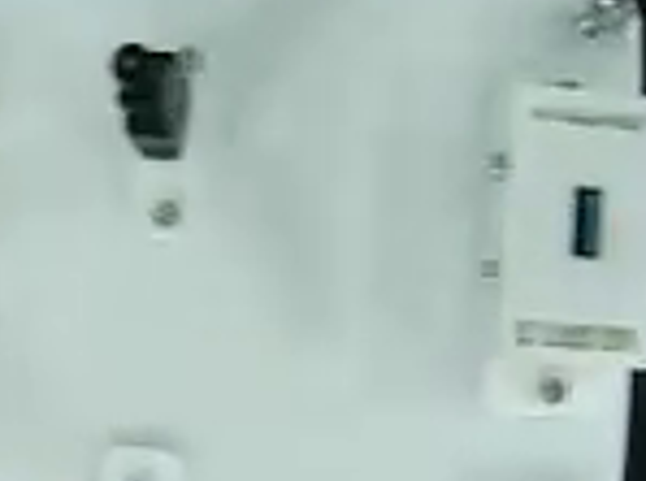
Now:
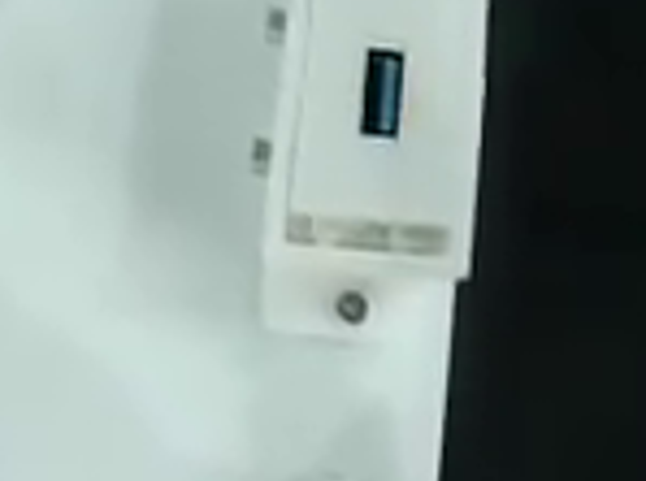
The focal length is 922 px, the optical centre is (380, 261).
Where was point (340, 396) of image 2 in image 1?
[539, 461]
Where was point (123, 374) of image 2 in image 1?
[367, 449]
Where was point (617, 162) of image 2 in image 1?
out of view
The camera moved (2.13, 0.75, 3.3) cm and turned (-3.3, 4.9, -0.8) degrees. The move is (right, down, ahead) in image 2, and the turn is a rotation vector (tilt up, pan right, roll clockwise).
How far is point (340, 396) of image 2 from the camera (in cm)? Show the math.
Same point in image 1: (539, 461)
Lens distortion: too large to triangulate
Depth ≈ 13.6 cm
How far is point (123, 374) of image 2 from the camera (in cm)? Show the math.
Same point in image 1: (367, 449)
Lens distortion: too large to triangulate
Depth ≈ 13.3 cm
